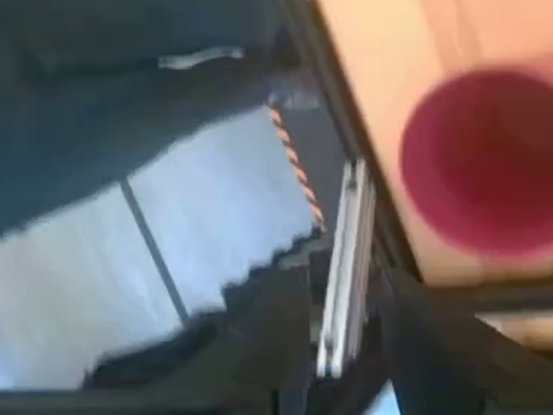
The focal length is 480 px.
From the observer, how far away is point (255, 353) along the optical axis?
6.5 centimetres

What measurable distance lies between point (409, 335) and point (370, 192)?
0.925 ft

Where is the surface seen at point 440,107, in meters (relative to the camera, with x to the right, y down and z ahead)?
(0.065, -0.040, 0.187)

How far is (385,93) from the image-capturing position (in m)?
0.34

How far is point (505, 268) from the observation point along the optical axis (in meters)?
0.33

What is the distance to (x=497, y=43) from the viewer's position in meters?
0.28

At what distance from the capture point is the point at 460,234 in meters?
0.19

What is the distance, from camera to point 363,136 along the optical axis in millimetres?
359

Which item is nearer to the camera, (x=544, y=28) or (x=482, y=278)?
(x=544, y=28)

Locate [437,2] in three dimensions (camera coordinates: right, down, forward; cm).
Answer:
(10.1, -12.8, 29.2)

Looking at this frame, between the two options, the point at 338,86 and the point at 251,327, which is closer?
the point at 251,327

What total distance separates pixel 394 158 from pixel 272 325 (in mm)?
297

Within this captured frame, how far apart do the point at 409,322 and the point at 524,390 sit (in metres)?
0.03

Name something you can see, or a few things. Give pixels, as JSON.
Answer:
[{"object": "cup", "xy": [505, 158]}]

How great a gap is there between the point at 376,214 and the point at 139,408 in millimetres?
339

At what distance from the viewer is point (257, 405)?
1.91 inches

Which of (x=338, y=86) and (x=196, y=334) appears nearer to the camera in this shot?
(x=338, y=86)

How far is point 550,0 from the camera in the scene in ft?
0.83
